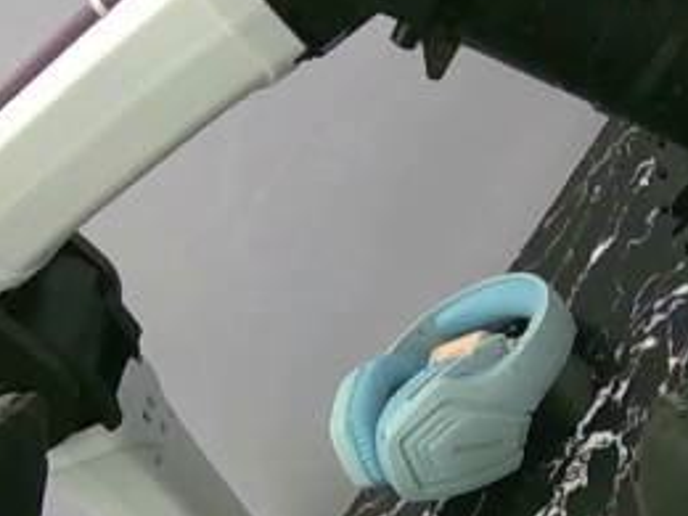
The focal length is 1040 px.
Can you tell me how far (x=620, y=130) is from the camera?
0.940 m

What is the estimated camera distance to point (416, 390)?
73.0 cm

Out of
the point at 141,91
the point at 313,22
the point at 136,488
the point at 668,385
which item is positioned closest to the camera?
the point at 313,22

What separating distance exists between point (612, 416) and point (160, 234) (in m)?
0.408

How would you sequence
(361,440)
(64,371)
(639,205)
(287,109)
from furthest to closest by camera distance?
1. (287,109)
2. (639,205)
3. (361,440)
4. (64,371)

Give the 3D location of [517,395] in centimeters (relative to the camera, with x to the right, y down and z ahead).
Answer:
(12.1, 9.7, 72.6)

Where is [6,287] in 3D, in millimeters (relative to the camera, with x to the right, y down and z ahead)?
(-143, 13, 440)

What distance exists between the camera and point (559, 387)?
77.3cm

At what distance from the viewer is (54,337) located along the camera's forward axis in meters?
0.454

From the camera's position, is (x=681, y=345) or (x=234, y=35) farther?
(x=681, y=345)

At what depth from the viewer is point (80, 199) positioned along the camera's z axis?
16.32 inches

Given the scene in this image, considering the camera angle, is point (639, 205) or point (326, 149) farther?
point (326, 149)

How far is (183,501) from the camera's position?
52.3cm

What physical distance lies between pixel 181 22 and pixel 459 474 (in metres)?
0.454

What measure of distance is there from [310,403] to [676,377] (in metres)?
0.375

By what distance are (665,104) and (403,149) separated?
603 millimetres

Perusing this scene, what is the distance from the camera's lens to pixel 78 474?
0.494m

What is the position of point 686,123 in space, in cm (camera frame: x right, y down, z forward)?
(12.4, -4.9, 37.7)

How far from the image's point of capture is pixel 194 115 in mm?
389

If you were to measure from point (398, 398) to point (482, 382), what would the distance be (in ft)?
0.211

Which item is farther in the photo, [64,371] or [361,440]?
[361,440]

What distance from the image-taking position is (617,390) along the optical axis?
0.719 m

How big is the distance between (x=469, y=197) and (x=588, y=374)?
0.286m
